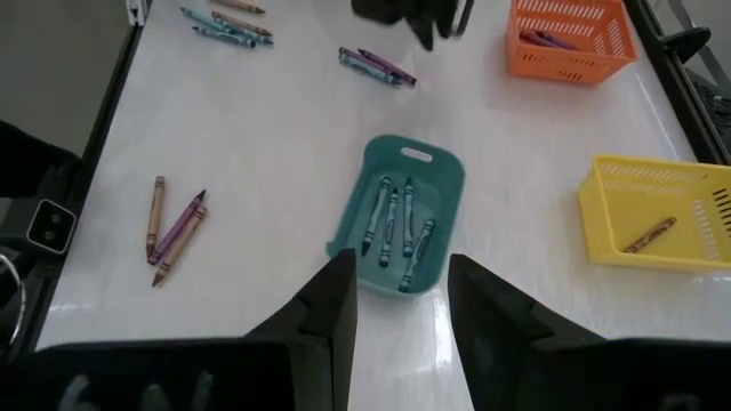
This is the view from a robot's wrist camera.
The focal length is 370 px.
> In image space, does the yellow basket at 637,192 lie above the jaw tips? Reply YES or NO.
YES
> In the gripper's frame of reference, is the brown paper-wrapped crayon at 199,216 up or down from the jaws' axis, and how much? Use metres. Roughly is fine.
0.09 m down
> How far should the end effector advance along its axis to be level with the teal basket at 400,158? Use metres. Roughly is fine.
about 0.30 m
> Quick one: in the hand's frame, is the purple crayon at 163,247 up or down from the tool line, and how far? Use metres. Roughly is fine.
0.11 m down
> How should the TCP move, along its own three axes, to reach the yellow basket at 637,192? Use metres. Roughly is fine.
0.30 m right, 0.08 m down, 0.31 m forward
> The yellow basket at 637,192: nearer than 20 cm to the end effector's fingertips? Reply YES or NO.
NO
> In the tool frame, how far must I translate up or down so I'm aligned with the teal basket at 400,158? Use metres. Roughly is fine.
0.03 m down
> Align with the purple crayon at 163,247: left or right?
left
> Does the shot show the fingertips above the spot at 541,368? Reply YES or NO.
YES
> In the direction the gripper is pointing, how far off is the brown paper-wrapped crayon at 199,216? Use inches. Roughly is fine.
about 10 in
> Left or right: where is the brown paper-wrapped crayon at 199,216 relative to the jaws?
left
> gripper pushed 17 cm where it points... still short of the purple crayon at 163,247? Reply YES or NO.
YES
